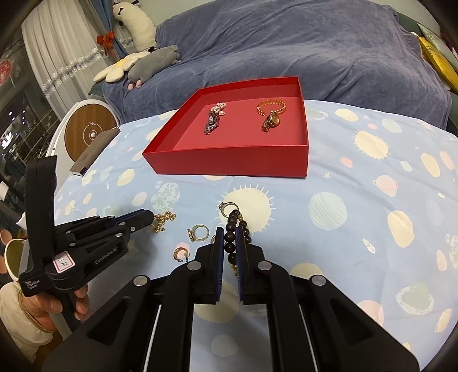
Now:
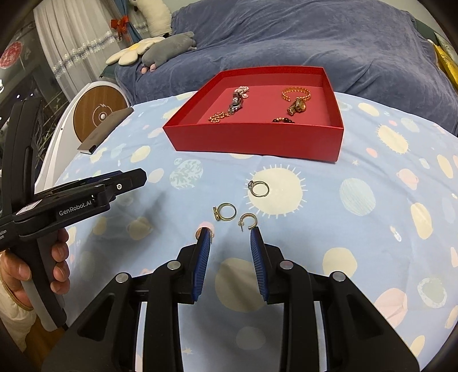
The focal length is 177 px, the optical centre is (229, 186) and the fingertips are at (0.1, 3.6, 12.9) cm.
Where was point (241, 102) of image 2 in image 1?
[217, 120]
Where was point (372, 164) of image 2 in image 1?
[345, 175]
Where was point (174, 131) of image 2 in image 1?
[152, 157]
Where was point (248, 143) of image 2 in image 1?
[221, 165]
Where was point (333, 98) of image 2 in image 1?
[303, 112]
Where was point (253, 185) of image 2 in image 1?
[224, 206]
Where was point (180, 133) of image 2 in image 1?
[158, 159]
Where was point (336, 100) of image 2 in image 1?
[304, 114]
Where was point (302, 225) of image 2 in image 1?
[269, 243]
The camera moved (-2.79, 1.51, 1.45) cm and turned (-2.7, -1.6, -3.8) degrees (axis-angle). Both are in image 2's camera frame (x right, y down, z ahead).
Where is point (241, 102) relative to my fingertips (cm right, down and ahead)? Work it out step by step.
Match in image 1: (217, 120)
Lens distortion: too large to triangulate
Depth ≈ 31.2 cm
Right of the camera ≈ 2.3 cm
Down from the camera ≈ -16.0 cm
Offset = (right, down, depth) − fingertips = (2.3, -16.0, 31.2) − (0.1, 3.6, 12.9) = (2.2, -19.6, 18.3) cm
If I closed now, would that point be between the fingertips? no
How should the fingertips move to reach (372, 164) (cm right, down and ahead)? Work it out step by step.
Match in image 1: (345, 175)
Lens distortion: too large to triangulate
Depth ≈ 16.9 cm
Right of the camera ≈ 18.3 cm
Down from the camera ≈ -2.8 cm
Offset = (right, down, depth) − fingertips = (18.3, -2.8, 16.9) − (0.1, 3.6, 12.9) = (18.2, -6.4, 4.0) cm
If I closed now, would that point be between the fingertips? no
